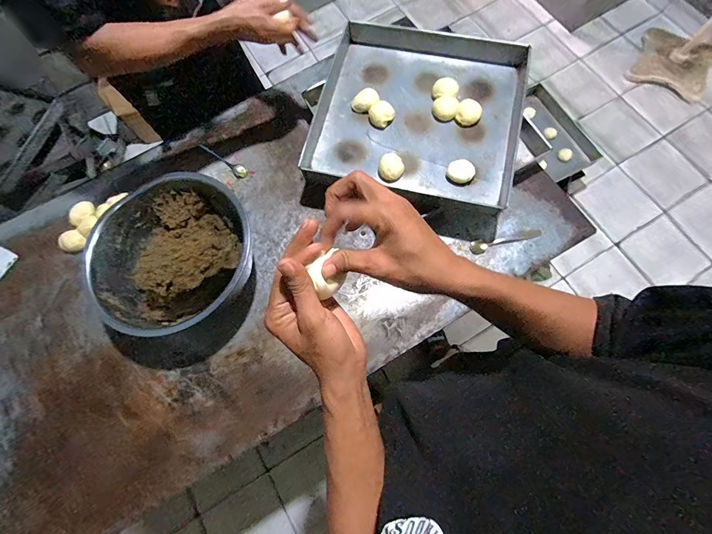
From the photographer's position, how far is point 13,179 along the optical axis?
1.352 m

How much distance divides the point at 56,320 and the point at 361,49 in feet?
3.299

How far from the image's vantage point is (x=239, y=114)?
93.4 centimetres

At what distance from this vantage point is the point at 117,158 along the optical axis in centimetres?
168.7

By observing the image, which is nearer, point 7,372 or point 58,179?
point 7,372

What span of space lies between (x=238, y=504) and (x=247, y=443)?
31.17 inches

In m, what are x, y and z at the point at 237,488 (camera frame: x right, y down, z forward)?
(-0.445, 0.829, 1.263)

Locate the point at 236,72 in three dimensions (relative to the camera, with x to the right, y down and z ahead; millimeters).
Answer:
(-348, -565, 978)

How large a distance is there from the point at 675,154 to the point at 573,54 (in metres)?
0.746

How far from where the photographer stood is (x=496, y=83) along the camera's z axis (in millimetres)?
836

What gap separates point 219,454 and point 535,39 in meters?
2.500

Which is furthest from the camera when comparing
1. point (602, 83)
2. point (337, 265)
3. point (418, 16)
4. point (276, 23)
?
point (418, 16)

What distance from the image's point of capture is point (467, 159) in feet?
2.557

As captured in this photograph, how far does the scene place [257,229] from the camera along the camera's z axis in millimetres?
832

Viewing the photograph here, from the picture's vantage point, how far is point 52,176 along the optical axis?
1.430 metres

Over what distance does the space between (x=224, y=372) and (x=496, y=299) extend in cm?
62.5

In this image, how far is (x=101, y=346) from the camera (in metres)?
0.761

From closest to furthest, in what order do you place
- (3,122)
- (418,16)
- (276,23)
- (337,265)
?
(337,265), (276,23), (3,122), (418,16)

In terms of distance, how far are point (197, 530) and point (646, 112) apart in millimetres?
2747

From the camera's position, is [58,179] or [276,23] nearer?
[276,23]

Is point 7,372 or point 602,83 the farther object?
point 602,83

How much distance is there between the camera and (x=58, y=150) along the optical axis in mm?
1429

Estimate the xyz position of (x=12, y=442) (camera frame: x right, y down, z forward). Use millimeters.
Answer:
(-733, 376, 719)
